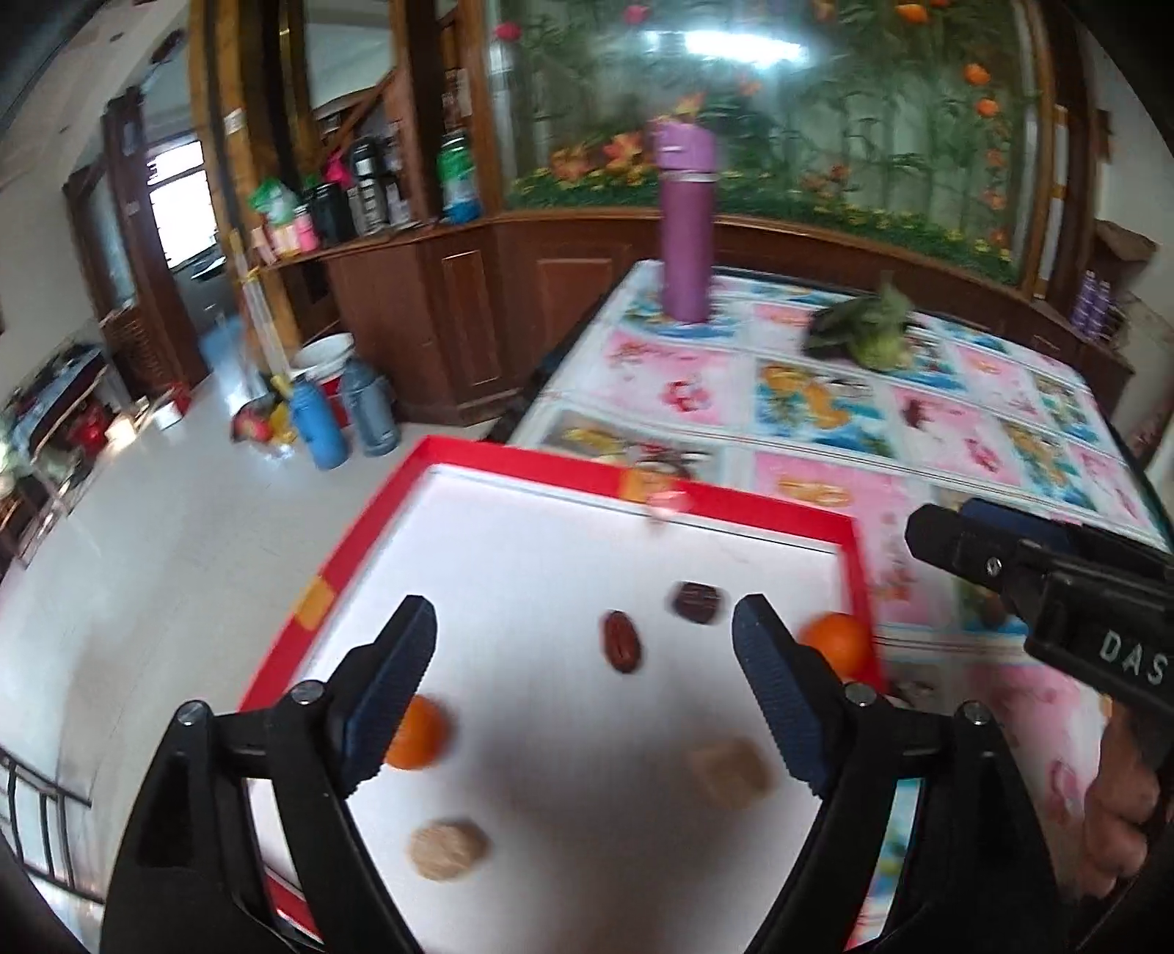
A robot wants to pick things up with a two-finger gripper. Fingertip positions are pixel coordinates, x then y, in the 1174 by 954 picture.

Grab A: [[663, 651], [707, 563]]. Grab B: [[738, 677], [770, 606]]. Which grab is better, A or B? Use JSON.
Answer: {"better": "A", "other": "misses"}

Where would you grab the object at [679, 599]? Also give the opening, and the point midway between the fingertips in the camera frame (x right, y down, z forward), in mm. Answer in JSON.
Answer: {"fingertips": [[678, 636], [707, 580]], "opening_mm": 36, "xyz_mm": [54, 59, 207]}

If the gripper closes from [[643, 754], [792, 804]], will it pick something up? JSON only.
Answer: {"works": true}

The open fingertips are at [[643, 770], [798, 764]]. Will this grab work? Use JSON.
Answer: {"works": true}

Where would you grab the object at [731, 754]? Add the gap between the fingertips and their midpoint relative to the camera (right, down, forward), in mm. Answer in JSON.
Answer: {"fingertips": [[721, 729], [727, 826]], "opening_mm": 44, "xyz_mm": [57, 117, 145]}

